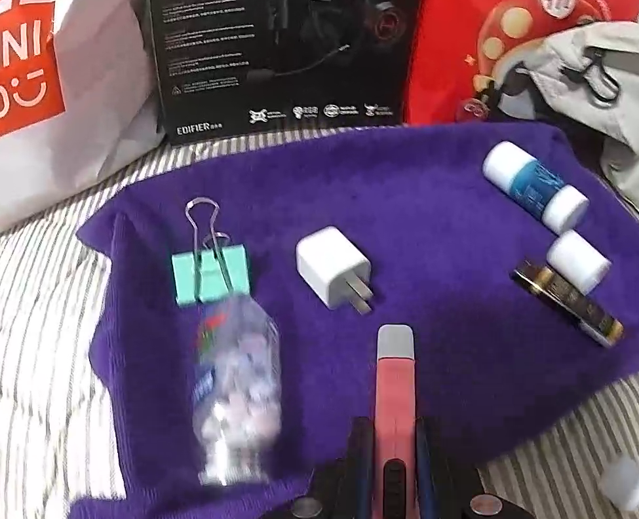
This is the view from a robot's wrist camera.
From where this photo was taken, how far away is the surface at x=399, y=183, in m?
0.283

need distance the purple towel located at x=451, y=278 to the surface at x=321, y=287
Give it in m.
0.078

the depth at the pink pen located at x=394, y=442, in m?
0.103

Which one is closer to the lens, the surface at x=321, y=287 or the surface at x=398, y=240, in this image?
surface at x=321, y=287

Please tell me the depth of the surface at x=315, y=20 as seen from the camera. Give it in m.
0.277

